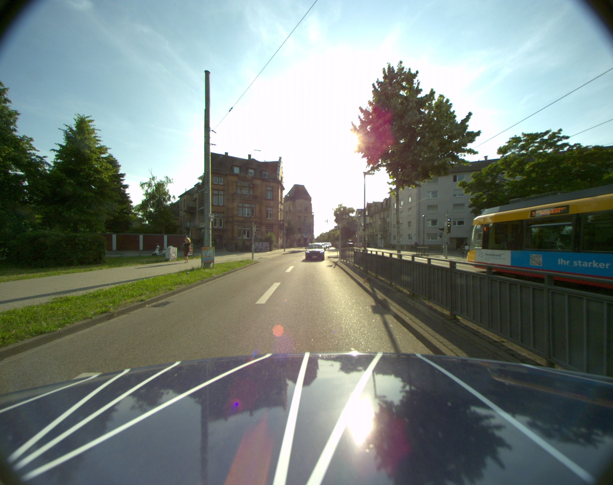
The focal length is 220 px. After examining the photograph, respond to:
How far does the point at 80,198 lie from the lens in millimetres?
17360

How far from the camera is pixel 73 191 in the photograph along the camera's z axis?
16.7 metres

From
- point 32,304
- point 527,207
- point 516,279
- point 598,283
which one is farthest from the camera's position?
point 516,279

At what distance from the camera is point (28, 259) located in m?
11.3

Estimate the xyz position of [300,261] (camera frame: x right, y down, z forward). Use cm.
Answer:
(-67, 148, 1919)

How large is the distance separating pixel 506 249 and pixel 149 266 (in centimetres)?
1876

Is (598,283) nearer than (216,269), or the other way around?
(598,283)

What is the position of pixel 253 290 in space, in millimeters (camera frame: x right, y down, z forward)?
(-1985, 1675, 7875)

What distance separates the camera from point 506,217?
9.44 m

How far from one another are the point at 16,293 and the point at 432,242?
167 ft

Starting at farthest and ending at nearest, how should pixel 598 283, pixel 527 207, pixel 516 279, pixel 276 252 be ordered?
pixel 276 252, pixel 516 279, pixel 527 207, pixel 598 283

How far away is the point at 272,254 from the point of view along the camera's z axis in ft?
92.3

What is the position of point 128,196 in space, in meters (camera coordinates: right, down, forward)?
(-41.16, -11.11, 49.52)

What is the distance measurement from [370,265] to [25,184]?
2314 centimetres

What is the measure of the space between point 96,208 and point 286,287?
785 inches

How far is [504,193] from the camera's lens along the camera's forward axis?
2097cm

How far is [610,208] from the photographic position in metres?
6.12

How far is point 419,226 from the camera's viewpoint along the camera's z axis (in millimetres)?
44898

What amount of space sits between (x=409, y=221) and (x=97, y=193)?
168 ft

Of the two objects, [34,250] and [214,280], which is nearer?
[214,280]

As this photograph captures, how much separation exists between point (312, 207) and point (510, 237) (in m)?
65.9

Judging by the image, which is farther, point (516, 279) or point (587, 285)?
point (516, 279)

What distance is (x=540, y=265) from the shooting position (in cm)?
797
